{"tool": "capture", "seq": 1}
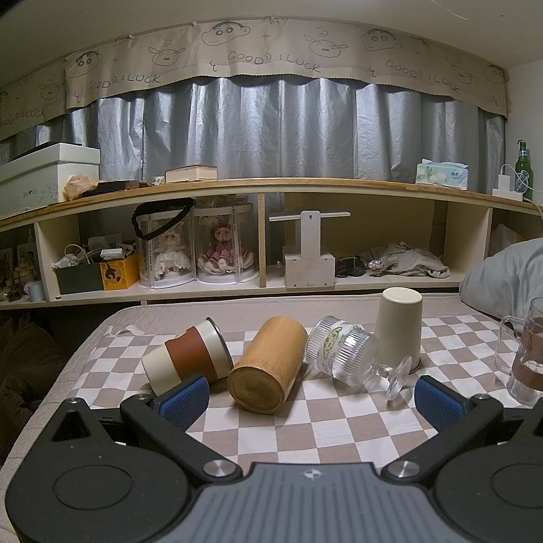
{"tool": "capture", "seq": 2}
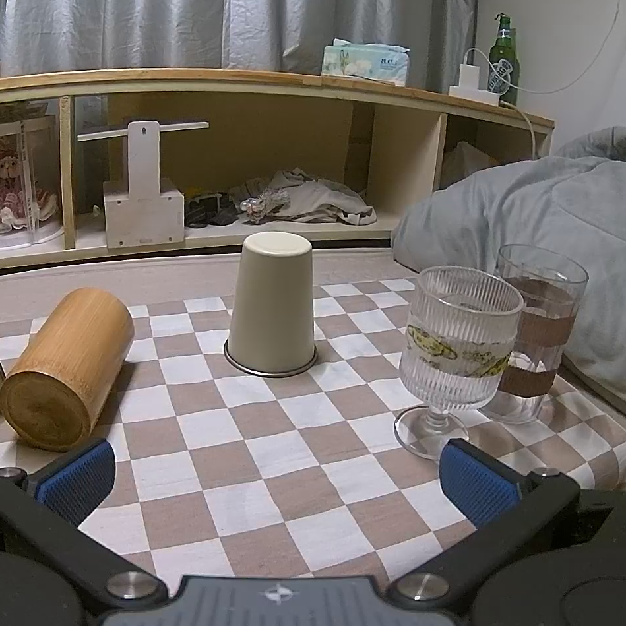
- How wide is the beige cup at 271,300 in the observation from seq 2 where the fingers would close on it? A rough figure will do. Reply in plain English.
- I'd put it at 65 mm.
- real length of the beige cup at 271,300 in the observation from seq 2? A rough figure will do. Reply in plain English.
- close to 120 mm
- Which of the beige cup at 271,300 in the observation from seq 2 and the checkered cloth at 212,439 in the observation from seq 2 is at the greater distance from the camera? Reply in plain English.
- I think the beige cup.
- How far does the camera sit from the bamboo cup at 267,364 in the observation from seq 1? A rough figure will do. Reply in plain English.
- Roughly 321 mm from the viewpoint.
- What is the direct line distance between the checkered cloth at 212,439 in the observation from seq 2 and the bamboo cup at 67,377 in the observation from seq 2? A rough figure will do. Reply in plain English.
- ~108 mm
